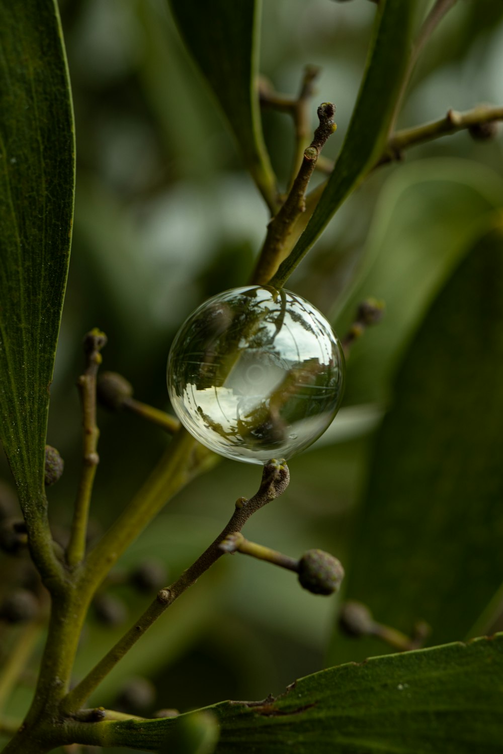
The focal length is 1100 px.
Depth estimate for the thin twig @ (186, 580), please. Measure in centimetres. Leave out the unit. 14.7
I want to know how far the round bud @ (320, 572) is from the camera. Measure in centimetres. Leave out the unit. 16.8
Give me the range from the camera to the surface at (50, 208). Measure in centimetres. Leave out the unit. 15.5
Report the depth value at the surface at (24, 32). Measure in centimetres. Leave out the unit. 14.6
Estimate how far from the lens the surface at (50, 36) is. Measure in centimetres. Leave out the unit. 14.7
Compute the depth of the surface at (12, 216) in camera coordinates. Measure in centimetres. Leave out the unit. 15.2
